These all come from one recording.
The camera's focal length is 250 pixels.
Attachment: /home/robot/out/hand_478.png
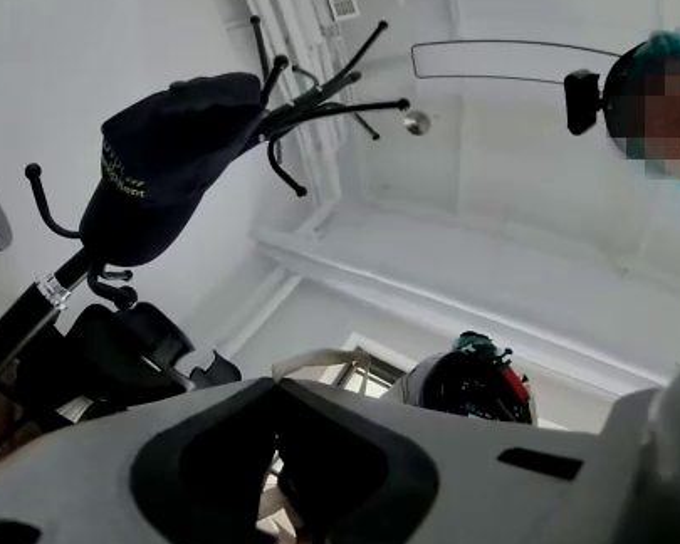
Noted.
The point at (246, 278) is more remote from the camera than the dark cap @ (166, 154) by 6.5 feet.
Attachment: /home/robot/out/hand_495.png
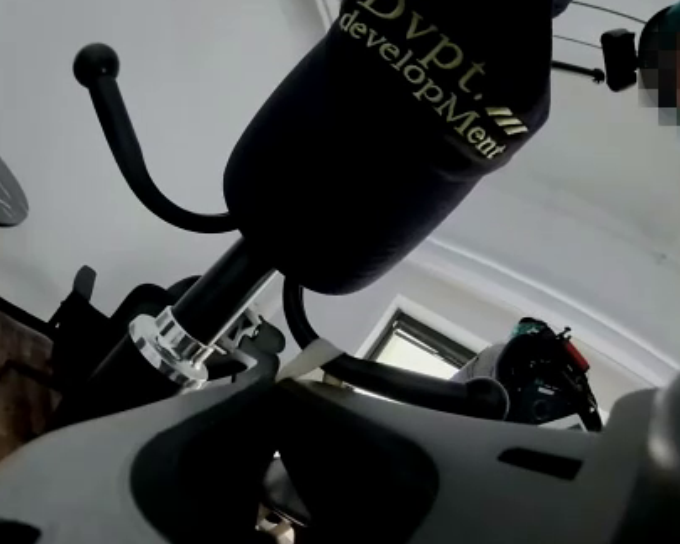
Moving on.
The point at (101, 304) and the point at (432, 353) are 7.7 feet apart.
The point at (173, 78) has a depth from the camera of 3.1 feet.
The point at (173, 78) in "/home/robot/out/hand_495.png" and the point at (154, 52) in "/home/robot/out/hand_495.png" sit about 0.6 feet from each other.
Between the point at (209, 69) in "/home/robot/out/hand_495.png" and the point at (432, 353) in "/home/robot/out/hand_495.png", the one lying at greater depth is the point at (432, 353) in "/home/robot/out/hand_495.png".
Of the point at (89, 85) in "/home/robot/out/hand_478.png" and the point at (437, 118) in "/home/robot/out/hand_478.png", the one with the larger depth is the point at (437, 118) in "/home/robot/out/hand_478.png".
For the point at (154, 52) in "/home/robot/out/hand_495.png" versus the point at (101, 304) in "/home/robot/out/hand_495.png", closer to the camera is the point at (154, 52) in "/home/robot/out/hand_495.png".
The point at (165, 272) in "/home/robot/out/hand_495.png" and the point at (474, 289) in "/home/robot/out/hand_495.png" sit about 6.8 feet from each other.
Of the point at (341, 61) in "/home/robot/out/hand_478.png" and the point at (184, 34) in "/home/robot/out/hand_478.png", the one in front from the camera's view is the point at (184, 34) in "/home/robot/out/hand_478.png".
